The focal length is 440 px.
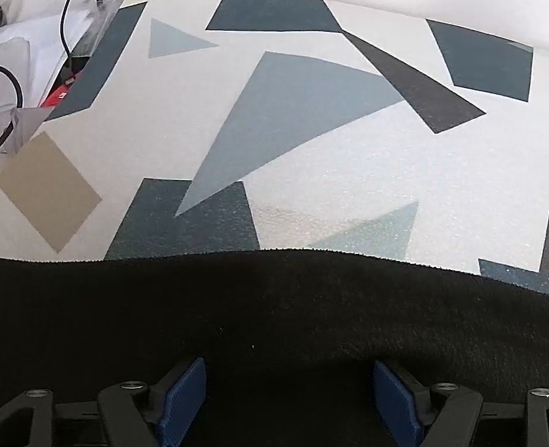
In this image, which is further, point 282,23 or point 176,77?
point 282,23

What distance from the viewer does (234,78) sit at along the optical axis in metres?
0.284

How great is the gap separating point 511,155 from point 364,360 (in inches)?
7.21

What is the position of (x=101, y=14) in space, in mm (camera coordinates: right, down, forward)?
(-155, -191, 346)

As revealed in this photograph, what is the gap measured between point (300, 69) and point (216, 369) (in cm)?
22.0

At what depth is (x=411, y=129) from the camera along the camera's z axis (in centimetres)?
25.1

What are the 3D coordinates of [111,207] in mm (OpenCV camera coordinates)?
(-84, -9, 218)

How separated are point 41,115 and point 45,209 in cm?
9.1

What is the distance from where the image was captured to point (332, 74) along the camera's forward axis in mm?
285

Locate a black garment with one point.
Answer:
[285, 321]

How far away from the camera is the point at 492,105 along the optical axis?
0.894ft

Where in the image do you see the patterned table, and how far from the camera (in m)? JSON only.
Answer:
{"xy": [403, 180], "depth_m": 0.223}

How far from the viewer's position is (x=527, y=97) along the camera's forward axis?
28.6 centimetres

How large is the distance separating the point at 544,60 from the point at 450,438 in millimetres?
386

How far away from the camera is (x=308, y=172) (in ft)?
0.745

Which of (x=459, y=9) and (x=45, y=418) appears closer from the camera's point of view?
(x=45, y=418)

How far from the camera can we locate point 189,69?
29.2 cm

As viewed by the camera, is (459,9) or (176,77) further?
(459,9)

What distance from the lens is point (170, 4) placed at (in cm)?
33.8
